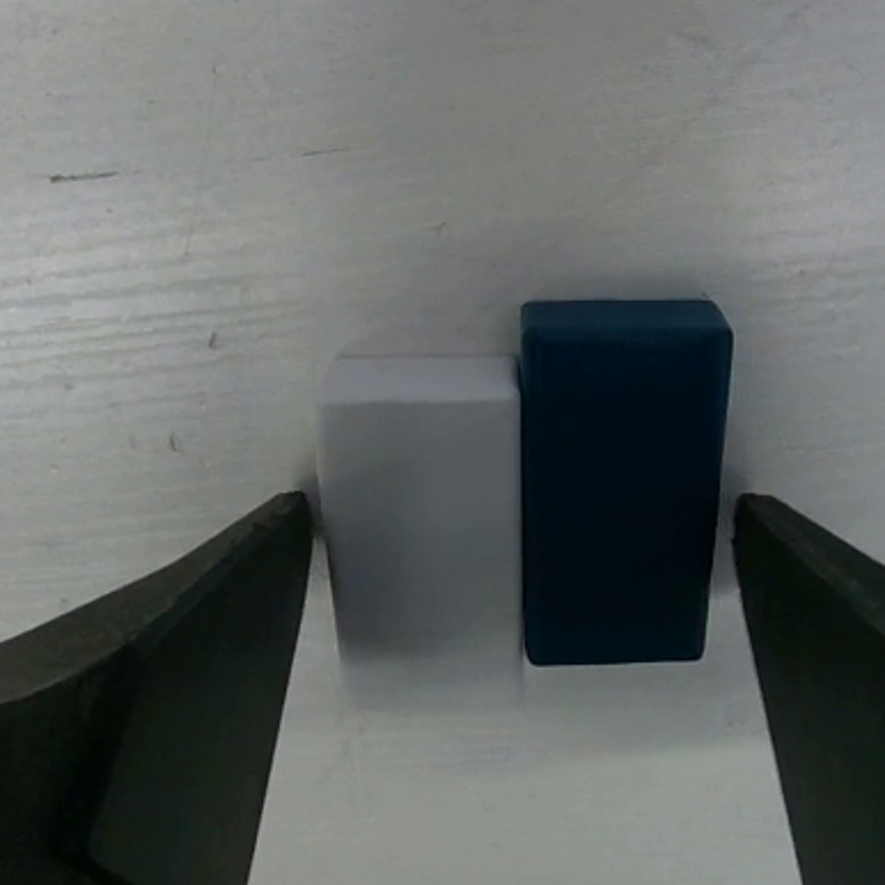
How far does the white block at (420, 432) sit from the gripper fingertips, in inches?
1.1 inches
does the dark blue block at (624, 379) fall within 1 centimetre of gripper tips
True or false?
False
